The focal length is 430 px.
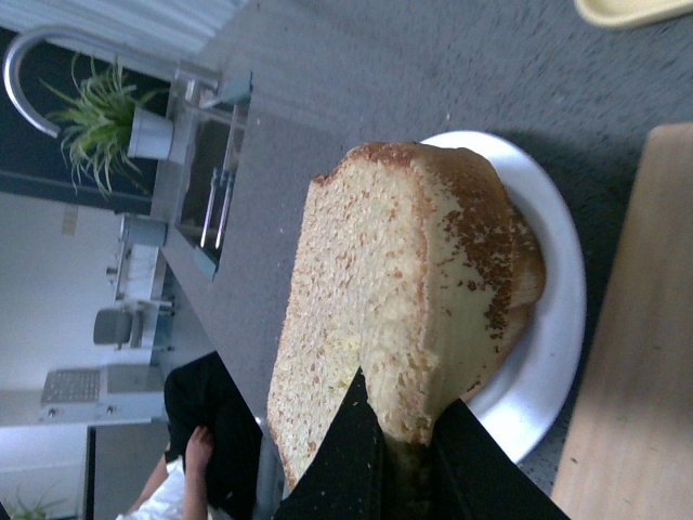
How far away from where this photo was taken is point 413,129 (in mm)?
329

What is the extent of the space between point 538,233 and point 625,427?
0.082 meters

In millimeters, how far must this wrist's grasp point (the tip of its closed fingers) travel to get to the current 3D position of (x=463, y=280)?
36

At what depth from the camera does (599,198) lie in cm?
19.4

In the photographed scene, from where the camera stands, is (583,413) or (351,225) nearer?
(351,225)

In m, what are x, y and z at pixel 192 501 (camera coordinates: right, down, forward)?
(-0.466, 0.710, 1.287)

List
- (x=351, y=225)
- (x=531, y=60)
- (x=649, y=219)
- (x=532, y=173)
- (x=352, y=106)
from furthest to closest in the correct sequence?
(x=352, y=106) → (x=531, y=60) → (x=532, y=173) → (x=649, y=219) → (x=351, y=225)

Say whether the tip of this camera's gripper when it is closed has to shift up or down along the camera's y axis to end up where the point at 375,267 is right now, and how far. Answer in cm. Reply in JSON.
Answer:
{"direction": "up", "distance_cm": 2.2}

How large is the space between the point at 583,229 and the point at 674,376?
0.074m

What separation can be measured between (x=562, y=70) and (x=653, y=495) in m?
0.193

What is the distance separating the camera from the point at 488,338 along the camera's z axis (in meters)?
0.075

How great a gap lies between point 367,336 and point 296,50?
585mm

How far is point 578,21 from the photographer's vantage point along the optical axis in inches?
8.44

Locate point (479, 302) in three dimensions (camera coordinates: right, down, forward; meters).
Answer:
(0.023, 0.006, 0.074)

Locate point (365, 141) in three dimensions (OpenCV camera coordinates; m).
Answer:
(0.017, -0.112, 0.390)

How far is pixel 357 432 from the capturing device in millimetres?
71

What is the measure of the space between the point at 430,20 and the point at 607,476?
0.314 metres

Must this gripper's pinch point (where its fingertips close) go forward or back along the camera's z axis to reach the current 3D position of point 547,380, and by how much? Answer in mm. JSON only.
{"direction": "forward", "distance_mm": 77}

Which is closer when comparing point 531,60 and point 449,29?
point 531,60

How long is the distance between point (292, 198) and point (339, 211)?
0.397 meters

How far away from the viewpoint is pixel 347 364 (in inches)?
4.53

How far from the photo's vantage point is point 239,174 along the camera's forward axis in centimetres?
75.6

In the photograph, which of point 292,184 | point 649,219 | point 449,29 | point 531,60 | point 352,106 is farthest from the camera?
point 292,184

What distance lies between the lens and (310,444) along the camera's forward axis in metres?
0.128

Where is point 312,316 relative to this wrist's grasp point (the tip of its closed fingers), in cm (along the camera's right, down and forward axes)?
(-2.0, -0.4, 5.5)

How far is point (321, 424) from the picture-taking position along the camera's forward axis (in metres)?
0.122

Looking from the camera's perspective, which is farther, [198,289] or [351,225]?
[198,289]
